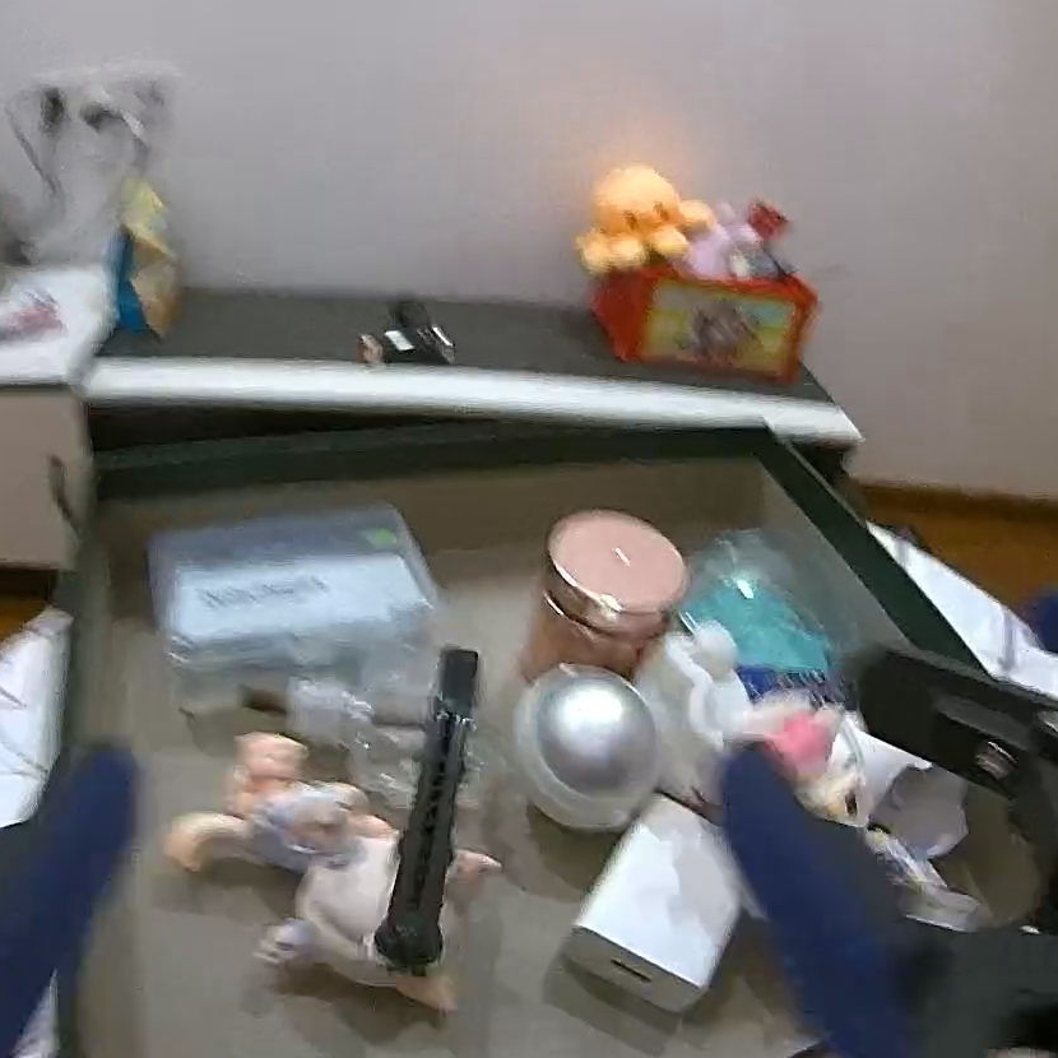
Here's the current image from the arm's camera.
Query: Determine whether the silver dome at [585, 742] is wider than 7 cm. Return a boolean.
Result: False
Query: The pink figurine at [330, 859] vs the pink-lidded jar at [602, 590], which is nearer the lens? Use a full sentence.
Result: Of the pink figurine at [330, 859] and the pink-lidded jar at [602, 590], the one in front from the camera's view is the pink figurine.
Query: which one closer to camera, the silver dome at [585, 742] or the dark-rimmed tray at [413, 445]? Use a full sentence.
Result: In the depth comparison of the silver dome at [585, 742] and the dark-rimmed tray at [413, 445], the closer one is the silver dome.
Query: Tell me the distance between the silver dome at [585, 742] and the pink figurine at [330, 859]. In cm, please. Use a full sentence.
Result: The actual distance between the silver dome at [585, 742] and the pink figurine at [330, 859] is close to 7.6 cm.
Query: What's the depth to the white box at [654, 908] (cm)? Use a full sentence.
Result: By my estimate, the white box at [654, 908] is 17.9 cm from the camera.
